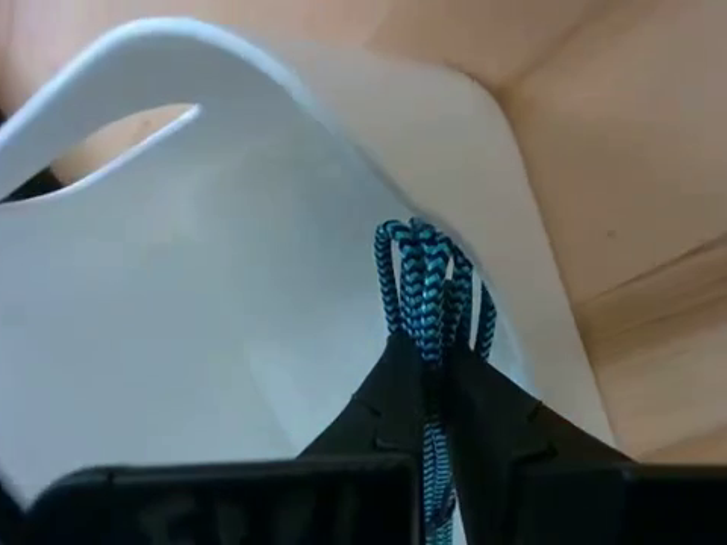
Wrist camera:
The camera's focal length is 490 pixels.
Question: Tell me if the spot at pixel 652,262 is beyond 20 cm from the camera. Reply YES or NO.
Answer: NO

Question: Check: the spot at pixel 685,332 nearer than 9 cm to camera? Reply YES or NO.
Answer: NO

Question: How far would I have to move to get from the spot at pixel 659,270 to the white bin @ 132,288 in a straight line, in cm?
Answer: 17.5 cm

Question: What depth would a depth sensor at the camera report for the white bin @ 132,288, in cm?
Answer: 18.9 cm

Question: Could you estimate how much farther the spot at pixel 270,362 is from the camera than the spot at pixel 390,371, in cm?
Answer: 10.5 cm

Question: Is the spot at pixel 352,288 further back in the scene than the spot at pixel 659,270? Reply YES or NO.
Answer: YES

Question: What's the distance to the spot at pixel 599,341 from the camera position, in cm?
Answer: 13.0 cm

Question: What is the distance between the spot at pixel 652,262 and the spot at pixel 270,362, measured point to point, in cm?
Answer: 13.6 cm

